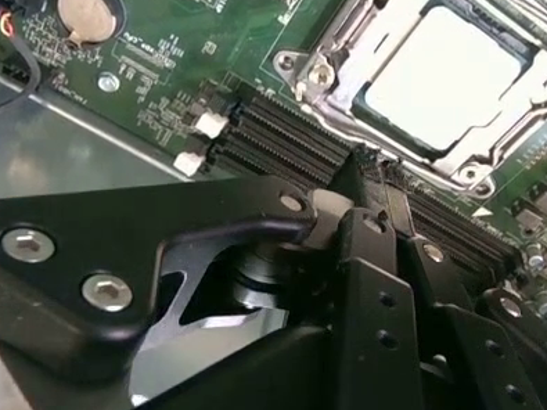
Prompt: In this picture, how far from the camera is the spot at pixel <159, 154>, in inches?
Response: 9 inches

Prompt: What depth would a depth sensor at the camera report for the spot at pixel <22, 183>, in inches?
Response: 8 inches

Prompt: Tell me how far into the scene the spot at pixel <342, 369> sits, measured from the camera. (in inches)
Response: 3 inches

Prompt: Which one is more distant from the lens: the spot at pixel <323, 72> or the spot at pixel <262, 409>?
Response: the spot at pixel <323, 72>

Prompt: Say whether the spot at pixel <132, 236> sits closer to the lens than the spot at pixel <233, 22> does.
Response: yep

